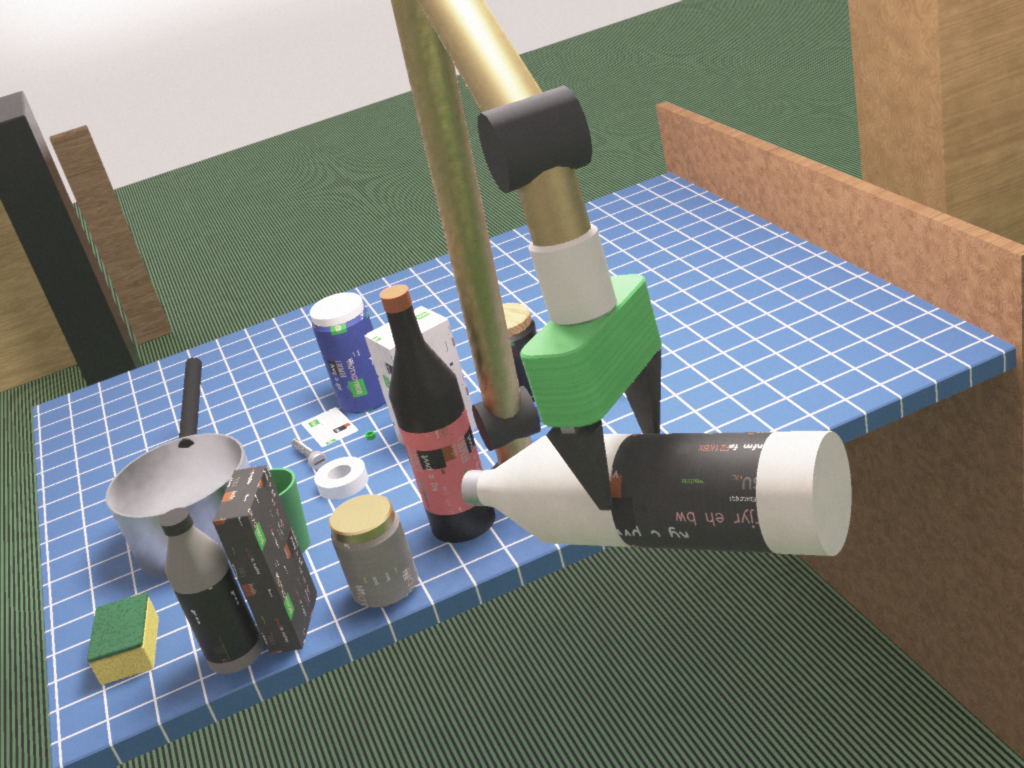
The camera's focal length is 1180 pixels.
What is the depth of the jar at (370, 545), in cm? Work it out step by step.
Actual size ≈ 12.0 cm
Edges: (355, 497), (390, 604)
Size in the image = sqrt((390 - 355)^2 + (604 - 497)^2) = 113 px
Depth = focal length * actual size / size in the image = 1180 * 12.0 / 113 = 125.3 cm
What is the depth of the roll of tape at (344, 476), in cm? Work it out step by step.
Actual size ≈ 6.3 cm
Edges: (318, 487), (365, 468)
Size in the image = sqrt((365 - 318)^2 + (487 - 468)^2) = 51 px
Depth = focal length * actual size / size in the image = 1180 * 6.3 / 51 = 145.8 cm
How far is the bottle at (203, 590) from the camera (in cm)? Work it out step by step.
Actual size ≈ 5.8 cm
Edges: (179, 602), (234, 576)
Size in the image = sqrt((234 - 179)^2 + (602 - 576)^2) = 61 px
Depth = focal length * actual size / size in the image = 1180 * 5.8 / 61 = 112.2 cm
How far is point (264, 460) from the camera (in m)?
1.59
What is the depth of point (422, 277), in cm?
199.6
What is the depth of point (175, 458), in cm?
149.7
